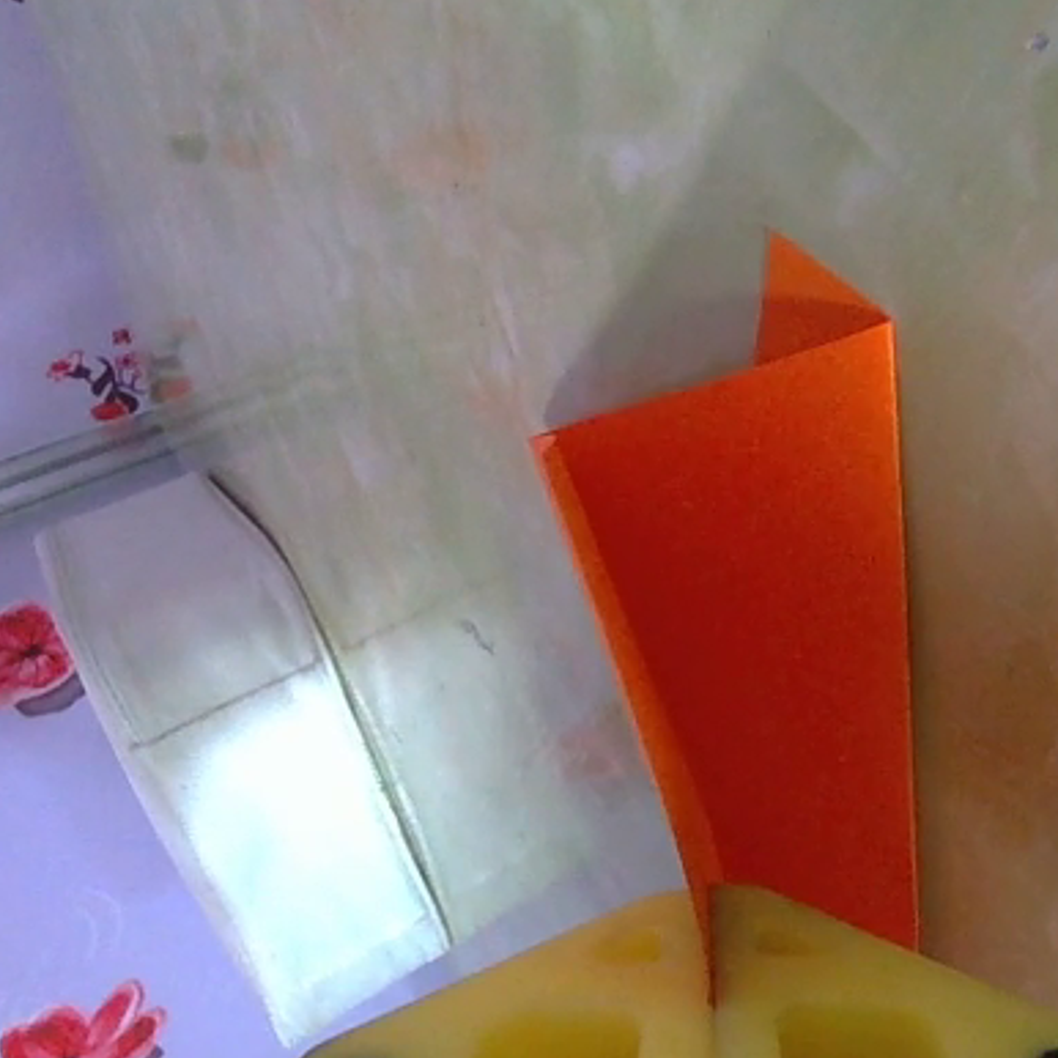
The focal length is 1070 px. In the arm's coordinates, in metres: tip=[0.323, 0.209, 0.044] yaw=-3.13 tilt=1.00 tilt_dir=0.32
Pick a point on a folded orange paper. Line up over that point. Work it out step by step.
Folded orange paper: at (766, 634)
Going straight down, the gripper lands at: (974, 769)
Error right in the image: about -0.018 m
Error up in the image: about 0.012 m
Image right, in the arm's axes = (cos(yaw), sin(yaw)) = (cos(-3.13), sin(-3.13)) = (-1.000, -0.012)
Image up, in the arm's axes = (-sin(yaw), cos(yaw)) = (0.012, -1.000)
Move = error right * image right + error up * image up = -0.018 * (-1.000, -0.012) + 0.012 * (0.012, -1.000) = (0.018, -0.012) m
Target = tip + move = (0.323, 0.209) + (0.018, -0.012) = (0.341, 0.197) m
Length of the move = sqrt(0.018^2 + (-0.012)^2) = 0.022 m
Lined up already (within 0.02 m)? 0.022 >= 0.02, so no
